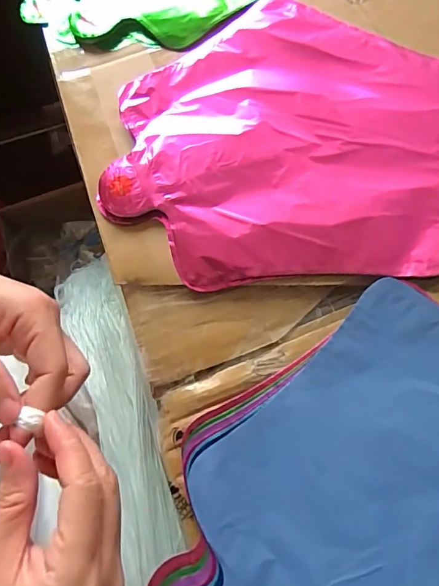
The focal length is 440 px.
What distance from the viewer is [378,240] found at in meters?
0.278

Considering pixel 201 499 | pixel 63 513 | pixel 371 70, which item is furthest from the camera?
pixel 371 70

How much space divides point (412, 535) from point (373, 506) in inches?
0.80

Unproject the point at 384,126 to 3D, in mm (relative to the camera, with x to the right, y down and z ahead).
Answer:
(114, -120, 295)

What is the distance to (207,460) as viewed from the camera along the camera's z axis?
0.256m

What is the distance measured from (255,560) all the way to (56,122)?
1219mm

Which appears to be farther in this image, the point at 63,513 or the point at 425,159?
the point at 425,159

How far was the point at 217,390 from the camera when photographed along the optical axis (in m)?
0.268

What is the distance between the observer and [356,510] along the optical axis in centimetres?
25.2

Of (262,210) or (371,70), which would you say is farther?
(371,70)

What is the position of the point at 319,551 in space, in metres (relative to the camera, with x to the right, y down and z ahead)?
(0.047, 0.121, 0.249)

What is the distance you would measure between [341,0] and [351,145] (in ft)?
0.466

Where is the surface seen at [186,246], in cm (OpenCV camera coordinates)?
(-2.2, -3.4, 27.5)

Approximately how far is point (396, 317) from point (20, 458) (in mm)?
211

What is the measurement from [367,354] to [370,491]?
0.067 m

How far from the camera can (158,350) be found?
0.274 metres

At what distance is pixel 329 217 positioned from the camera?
0.280 metres

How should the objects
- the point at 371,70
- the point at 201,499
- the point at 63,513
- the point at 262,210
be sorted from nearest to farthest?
the point at 63,513 < the point at 201,499 < the point at 262,210 < the point at 371,70

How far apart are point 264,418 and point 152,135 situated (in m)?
0.195

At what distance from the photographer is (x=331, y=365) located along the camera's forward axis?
0.266 m

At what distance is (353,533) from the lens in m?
0.251

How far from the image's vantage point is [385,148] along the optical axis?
29.2cm

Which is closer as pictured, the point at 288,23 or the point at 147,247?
the point at 147,247
